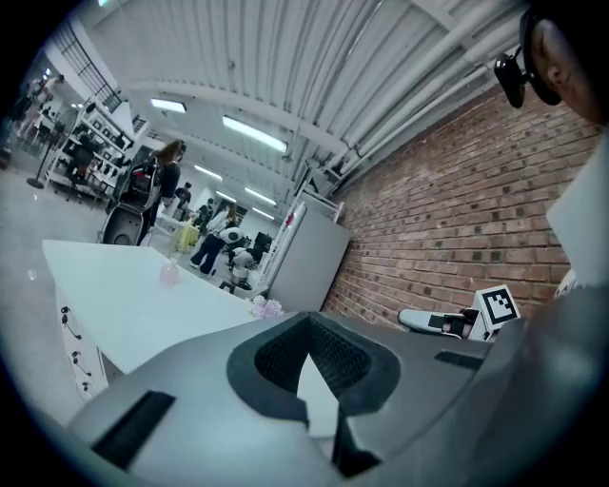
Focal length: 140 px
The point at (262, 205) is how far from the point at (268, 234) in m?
0.90

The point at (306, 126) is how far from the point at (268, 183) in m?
2.47

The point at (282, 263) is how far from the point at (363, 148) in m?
1.55

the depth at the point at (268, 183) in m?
3.95

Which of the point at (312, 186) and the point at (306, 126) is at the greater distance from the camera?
point at (312, 186)

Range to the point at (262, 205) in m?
4.20

